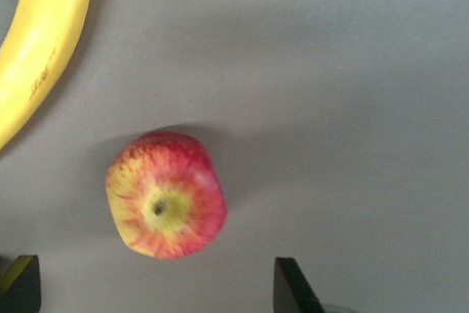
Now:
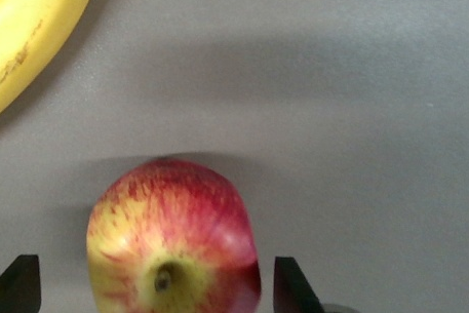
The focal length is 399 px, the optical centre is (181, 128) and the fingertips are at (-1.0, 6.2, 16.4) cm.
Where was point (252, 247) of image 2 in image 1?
[216, 180]
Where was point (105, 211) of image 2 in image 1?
[115, 170]
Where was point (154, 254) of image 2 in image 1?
[151, 191]
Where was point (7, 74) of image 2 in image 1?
[36, 88]
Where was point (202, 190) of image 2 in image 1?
[177, 147]
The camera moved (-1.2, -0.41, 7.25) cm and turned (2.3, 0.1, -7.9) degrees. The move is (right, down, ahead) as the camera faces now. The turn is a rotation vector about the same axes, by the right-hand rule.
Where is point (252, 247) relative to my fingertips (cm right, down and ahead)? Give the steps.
Same point in image 1: (216, 180)
Lens distortion: small
With the camera's turn undone = (216, 180) rotated by (-2.3, -0.1, 7.9) degrees = (207, 201)
Parallax in y = 201 - 247 = -46 px
Pixels from centre = 201 - 128 = 73 px
Depth = (focal length * move down - pixels from centre * move ahead) / parallax = (399 * (-0.41) - 73 * 7.25) / (-46) = (-163.59 - 529.25) / (-46) = -692.84 / (-46) = 15.1 cm
Right of the camera = (x - centre x) * depth / focal length = (252 - 181) * 15.1 / 399 = 2.7 cm
Down from the camera = (y - centre y) * depth / focal length = (247 - 128) * 15.1 / 399 = 4.5 cm
From the fingertips = (right, down, depth) - fingertips = (2.7, 4.5, 15.1) - (-1.0, 6.2, 16.4) = (3.7, -1.7, -1.3) cm
Between the fingers? maybe
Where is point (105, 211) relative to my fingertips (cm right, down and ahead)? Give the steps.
Same point in image 1: (115, 170)
Lens distortion: small
With the camera's turn undone = (115, 170) rotated by (-2.3, -0.1, 7.9) degrees = (108, 177)
Parallax in y = 177 - 211 = -34 px
Pixels from centre = 177 - 128 = 49 px
Depth = (focal length * move down - pixels from centre * move ahead) / parallax = (399 * (-0.41) - 49 * 7.25) / (-34) = (-163.59 - 355.25) / (-34) = -518.84 / (-34) = 15.3 cm
Right of the camera = (x - centre x) * depth / focal length = (105 - 181) * 15.3 / 399 = -2.9 cm
Down from the camera = (y - centre y) * depth / focal length = (211 - 128) * 15.3 / 399 = 3.2 cm
From the fingertips = (right, down, depth) - fingertips = (-2.9, 3.2, 15.3) - (-1.0, 6.2, 16.4) = (-1.9, -3.0, -1.1) cm
Between the fingers? no
